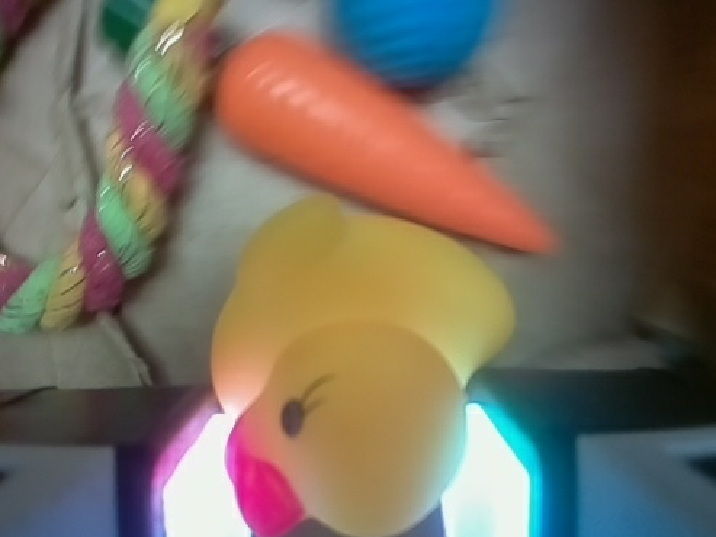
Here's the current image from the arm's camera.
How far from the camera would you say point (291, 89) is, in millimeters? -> about 100 mm
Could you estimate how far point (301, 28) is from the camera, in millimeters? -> about 111 mm
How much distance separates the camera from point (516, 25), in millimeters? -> about 119 mm
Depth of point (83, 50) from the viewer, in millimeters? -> about 107 mm
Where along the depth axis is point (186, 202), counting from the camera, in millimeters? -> about 117 mm
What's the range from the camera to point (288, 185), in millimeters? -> about 119 mm
